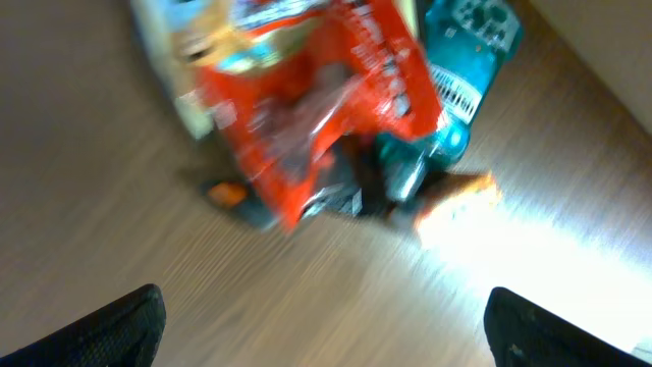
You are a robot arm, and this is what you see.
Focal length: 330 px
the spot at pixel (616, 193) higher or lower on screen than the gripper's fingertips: higher
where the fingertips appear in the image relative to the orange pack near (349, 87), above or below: below
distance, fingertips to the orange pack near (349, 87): 15.5 centimeters
